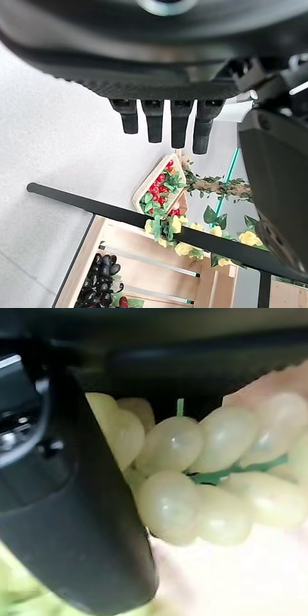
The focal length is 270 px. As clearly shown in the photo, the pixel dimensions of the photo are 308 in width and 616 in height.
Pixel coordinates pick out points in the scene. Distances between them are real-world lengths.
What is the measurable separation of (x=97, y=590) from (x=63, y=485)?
38mm

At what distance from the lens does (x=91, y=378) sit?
0.217 feet

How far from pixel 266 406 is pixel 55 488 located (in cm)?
8.2

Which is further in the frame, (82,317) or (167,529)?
(167,529)

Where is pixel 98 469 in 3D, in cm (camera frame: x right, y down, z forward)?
(-1.3, 0.2, 5.9)

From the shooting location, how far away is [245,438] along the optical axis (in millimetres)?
95

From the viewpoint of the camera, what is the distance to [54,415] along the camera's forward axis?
4.7 cm

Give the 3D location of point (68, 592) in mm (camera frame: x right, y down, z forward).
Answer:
(-23, 36, 70)

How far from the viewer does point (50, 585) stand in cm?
6.7

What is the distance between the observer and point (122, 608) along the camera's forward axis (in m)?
0.083

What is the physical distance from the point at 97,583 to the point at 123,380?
54 millimetres

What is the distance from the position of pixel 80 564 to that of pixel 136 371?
0.047 m

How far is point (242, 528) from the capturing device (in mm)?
84

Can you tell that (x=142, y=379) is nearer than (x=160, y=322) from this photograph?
No

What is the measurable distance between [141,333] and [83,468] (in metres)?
0.027

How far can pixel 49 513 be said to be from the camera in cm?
5.3

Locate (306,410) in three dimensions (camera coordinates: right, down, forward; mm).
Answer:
(52, -17, 102)

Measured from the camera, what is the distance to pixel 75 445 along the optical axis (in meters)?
0.052

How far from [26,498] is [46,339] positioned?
29 millimetres

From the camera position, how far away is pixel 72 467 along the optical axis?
51mm

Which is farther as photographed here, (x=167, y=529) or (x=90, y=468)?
(x=167, y=529)
